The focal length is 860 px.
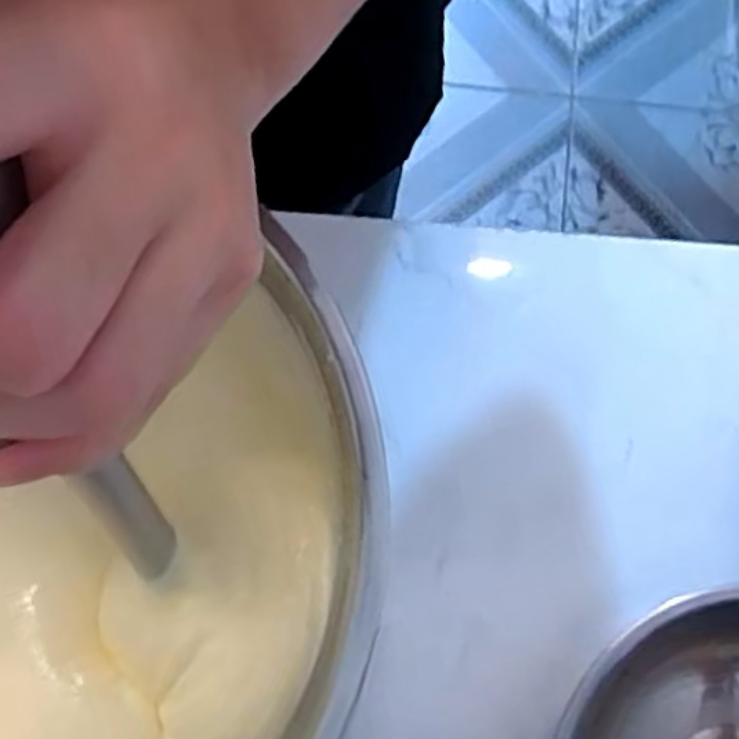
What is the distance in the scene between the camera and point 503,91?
1.331 m

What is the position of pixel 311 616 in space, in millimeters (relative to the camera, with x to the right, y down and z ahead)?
(-21, 91, 313)

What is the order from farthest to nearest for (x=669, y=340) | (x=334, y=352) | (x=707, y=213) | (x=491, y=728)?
(x=707, y=213) > (x=669, y=340) > (x=491, y=728) > (x=334, y=352)

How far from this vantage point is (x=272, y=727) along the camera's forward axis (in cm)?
30.3

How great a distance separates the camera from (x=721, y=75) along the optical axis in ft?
4.172

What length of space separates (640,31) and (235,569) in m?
1.225

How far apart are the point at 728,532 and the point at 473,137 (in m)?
1.019

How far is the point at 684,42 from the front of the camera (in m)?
1.284

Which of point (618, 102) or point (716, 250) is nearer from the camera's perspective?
point (716, 250)

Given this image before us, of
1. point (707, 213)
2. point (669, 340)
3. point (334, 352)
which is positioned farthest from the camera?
point (707, 213)

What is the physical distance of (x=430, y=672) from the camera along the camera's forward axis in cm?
39.1

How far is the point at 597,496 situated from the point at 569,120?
1.005 m

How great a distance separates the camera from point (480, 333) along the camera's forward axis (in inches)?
17.34

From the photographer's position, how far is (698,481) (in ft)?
1.362

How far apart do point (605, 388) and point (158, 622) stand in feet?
0.800

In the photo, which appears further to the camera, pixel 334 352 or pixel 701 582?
pixel 701 582

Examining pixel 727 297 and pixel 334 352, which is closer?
pixel 334 352

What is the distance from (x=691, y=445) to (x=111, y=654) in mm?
282

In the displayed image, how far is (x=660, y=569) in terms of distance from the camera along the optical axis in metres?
0.398

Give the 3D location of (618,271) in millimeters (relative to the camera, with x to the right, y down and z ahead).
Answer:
(127, -50, 441)

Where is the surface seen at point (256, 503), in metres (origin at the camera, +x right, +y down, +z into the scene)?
(-0.044, 0.052, 0.332)

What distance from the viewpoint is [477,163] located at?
1316mm

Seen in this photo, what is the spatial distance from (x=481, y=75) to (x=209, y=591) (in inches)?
45.77
